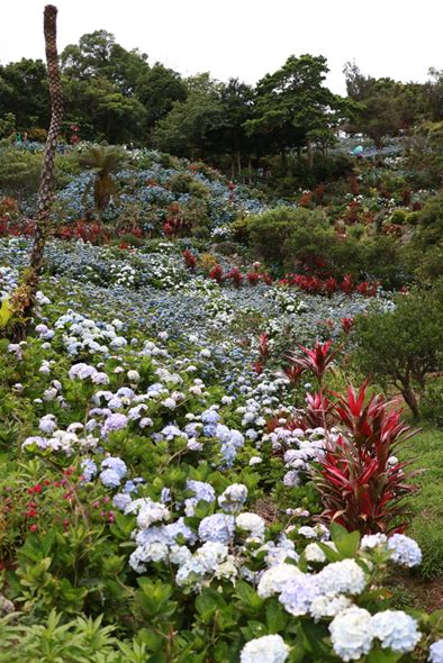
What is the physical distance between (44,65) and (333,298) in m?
20.7

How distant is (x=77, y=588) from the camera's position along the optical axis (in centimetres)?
241

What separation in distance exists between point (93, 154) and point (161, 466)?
49.8 ft

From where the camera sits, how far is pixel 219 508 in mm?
3093

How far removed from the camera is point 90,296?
8.73 m

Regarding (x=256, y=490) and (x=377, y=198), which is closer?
(x=256, y=490)

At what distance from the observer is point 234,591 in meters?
2.13

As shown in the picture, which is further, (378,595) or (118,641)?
(118,641)

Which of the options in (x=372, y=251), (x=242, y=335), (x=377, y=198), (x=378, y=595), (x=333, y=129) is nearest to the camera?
(x=378, y=595)

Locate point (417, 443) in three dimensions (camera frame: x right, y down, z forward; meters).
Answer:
(1.91, 1.09, 6.42)

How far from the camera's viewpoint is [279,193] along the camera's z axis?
24.5m

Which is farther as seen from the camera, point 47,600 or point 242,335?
point 242,335

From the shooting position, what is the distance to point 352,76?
41.2 metres

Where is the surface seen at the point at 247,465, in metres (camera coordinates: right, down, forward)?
(0.18, 0.90, 4.39)

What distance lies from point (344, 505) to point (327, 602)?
8.05ft

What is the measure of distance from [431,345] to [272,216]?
9483mm

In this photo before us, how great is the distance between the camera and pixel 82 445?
3.24 m

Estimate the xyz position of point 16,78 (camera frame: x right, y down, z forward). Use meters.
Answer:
(-8.31, -10.26, 27.30)

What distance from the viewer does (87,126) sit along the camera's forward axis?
27.7 m

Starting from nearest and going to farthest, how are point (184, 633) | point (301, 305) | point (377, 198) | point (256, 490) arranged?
1. point (184, 633)
2. point (256, 490)
3. point (301, 305)
4. point (377, 198)

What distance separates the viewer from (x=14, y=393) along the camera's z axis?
4527 millimetres

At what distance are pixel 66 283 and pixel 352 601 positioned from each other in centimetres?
783

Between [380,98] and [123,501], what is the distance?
35096mm
